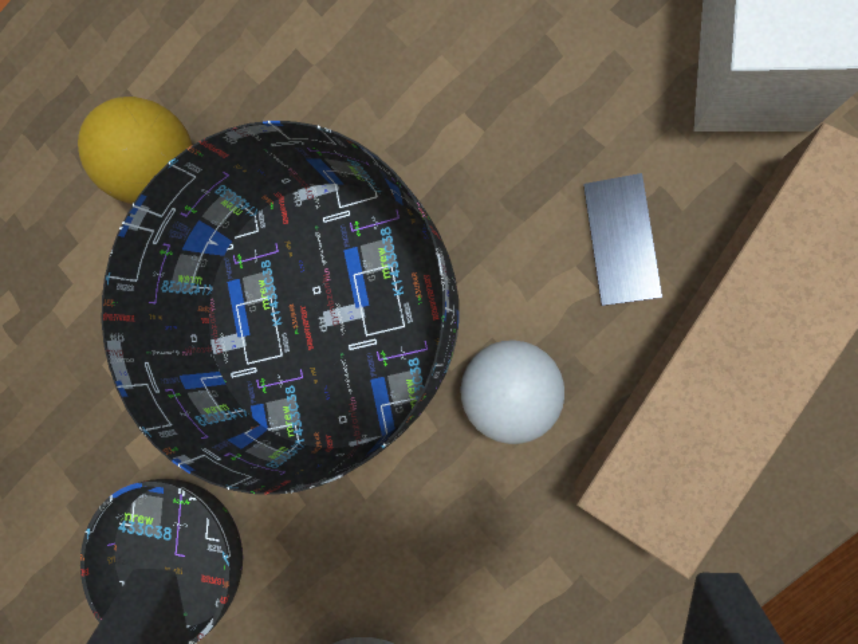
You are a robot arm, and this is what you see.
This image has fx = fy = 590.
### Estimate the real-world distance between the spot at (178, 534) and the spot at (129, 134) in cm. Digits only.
25.7

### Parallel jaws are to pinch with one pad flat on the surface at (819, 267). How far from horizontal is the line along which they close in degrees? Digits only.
90

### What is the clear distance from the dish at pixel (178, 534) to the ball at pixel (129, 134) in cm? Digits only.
17.7

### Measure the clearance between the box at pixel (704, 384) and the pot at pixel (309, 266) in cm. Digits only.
9.0

